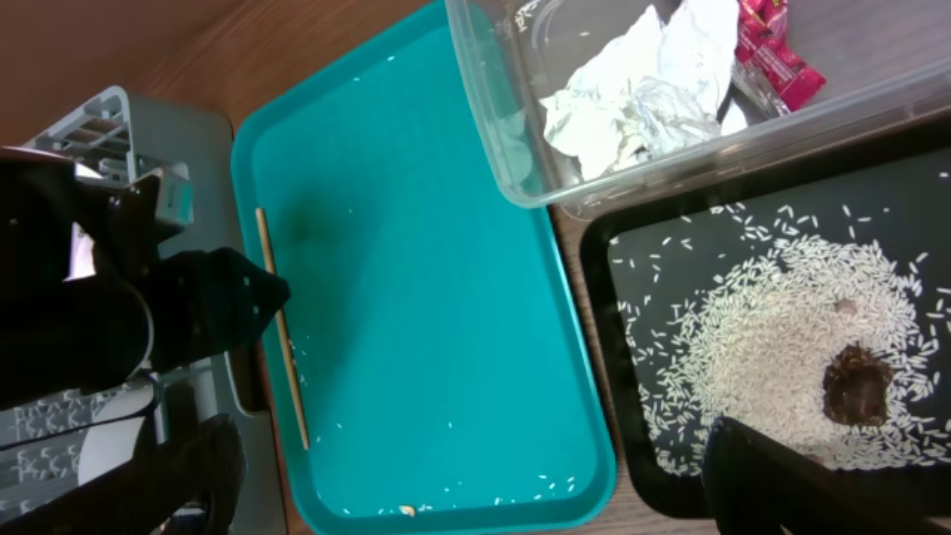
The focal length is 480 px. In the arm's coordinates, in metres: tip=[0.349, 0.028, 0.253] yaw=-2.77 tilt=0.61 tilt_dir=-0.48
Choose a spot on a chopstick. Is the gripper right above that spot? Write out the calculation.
Chopstick: pixel (259, 213)
Spot straight below the gripper: (631, 325)
Offset right in the image: about -0.355 m
Offset up in the image: about 0.093 m
Image right, in the arm's axes = (cos(yaw), sin(yaw)) = (cos(-2.77), sin(-2.77)) = (-0.932, -0.363)
Image up, in the arm's axes = (-sin(yaw), cos(yaw)) = (0.363, -0.932)
Move = offset right * image right + offset up * image up = -0.355 * (-0.932, -0.363) + 0.093 * (0.363, -0.932) = (0.365, 0.042) m
Goal = tip + move = (0.349, 0.028) + (0.365, 0.042) = (0.714, 0.070) m
Distance to move = sqrt(0.365^2 + 0.042^2) = 0.367 m
Lined up (within 0.02 m)? 0.367 >= 0.02, so no
